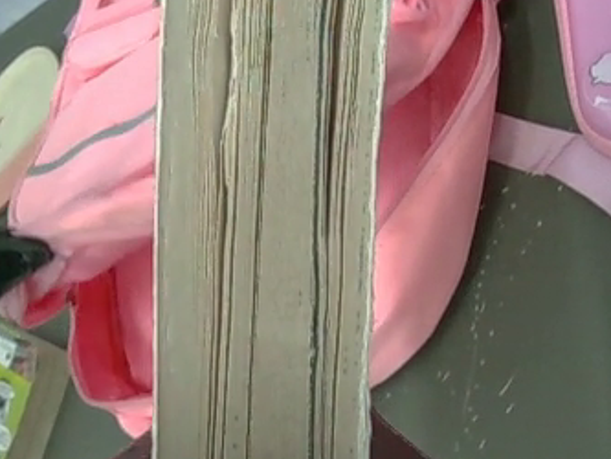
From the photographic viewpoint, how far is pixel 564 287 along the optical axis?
0.355 metres

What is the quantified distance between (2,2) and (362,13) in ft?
3.336

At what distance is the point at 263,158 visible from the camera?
0.251 feet

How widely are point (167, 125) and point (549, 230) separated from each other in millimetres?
326

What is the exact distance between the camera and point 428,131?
394 millimetres

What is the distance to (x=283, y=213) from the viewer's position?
0.076 metres

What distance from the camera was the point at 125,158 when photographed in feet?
1.311

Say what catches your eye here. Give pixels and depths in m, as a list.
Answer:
- bag [437,193]: 0.364 m

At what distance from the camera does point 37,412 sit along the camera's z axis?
591 mm

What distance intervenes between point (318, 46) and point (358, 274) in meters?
0.025

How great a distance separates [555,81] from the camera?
39.8 centimetres

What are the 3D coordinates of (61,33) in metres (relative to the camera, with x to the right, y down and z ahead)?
(-0.290, -0.231, 0.862)

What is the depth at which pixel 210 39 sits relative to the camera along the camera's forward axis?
78mm

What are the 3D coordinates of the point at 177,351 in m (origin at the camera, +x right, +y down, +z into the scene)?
(-0.013, 0.012, 0.072)

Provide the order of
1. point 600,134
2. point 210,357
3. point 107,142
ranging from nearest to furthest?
point 210,357
point 600,134
point 107,142

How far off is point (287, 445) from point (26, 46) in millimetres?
959

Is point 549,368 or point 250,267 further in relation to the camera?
point 549,368

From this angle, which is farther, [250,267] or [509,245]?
[509,245]
